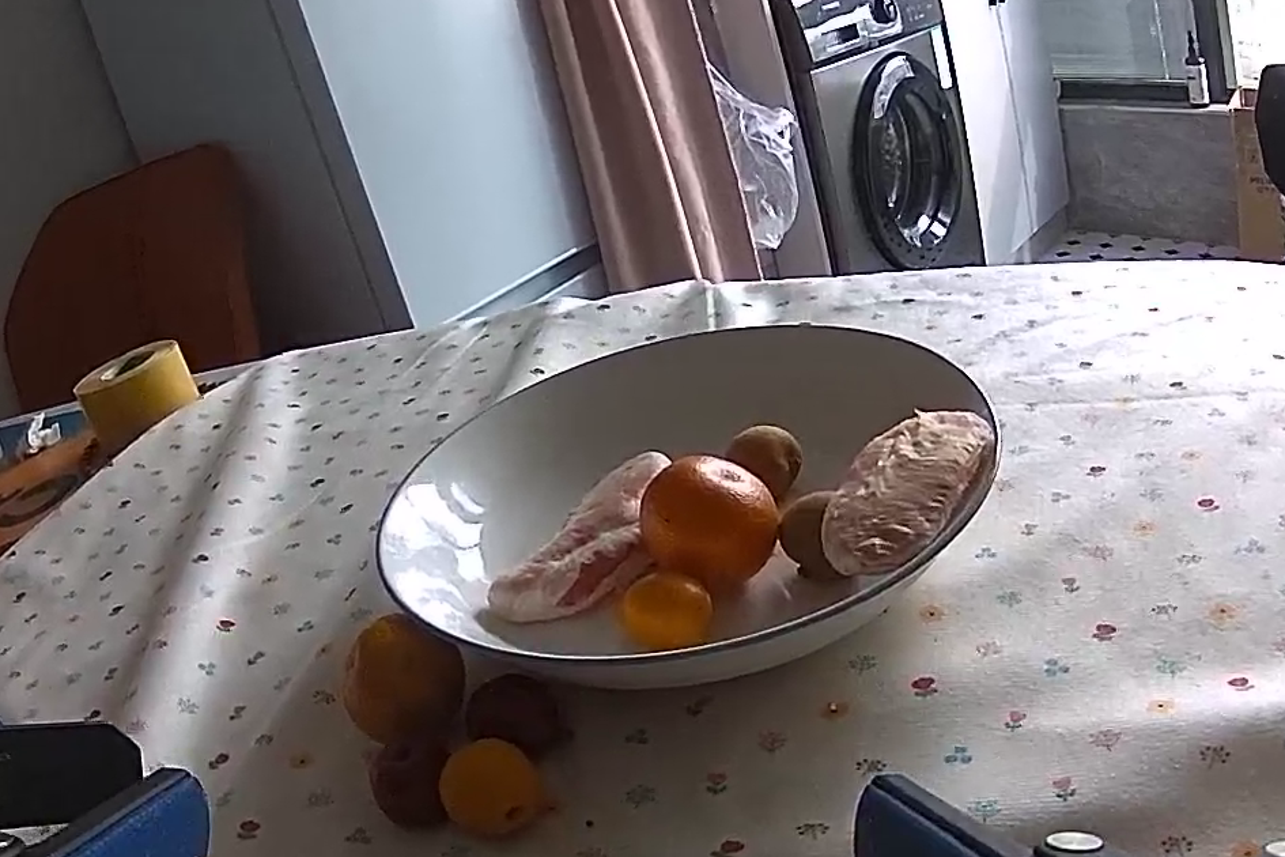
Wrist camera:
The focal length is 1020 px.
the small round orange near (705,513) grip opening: 4 centimetres.
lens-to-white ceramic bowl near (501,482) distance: 39 centimetres.
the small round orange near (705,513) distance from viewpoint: 30 centimetres.
